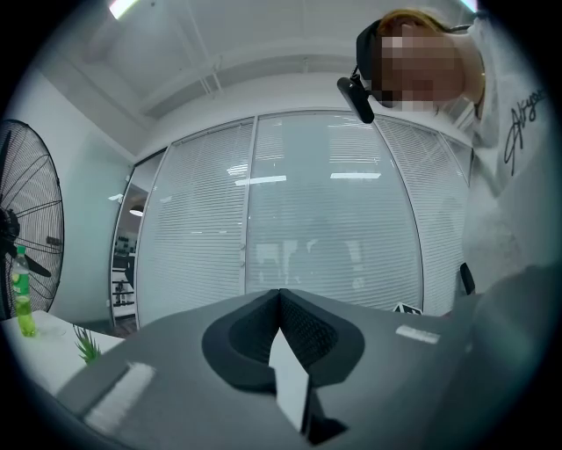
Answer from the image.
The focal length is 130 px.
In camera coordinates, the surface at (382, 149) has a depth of 0.84 m.
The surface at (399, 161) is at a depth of 0.80 m.
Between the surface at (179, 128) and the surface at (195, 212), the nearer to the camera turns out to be the surface at (195, 212).
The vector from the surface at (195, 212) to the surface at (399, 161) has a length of 1.64 m.
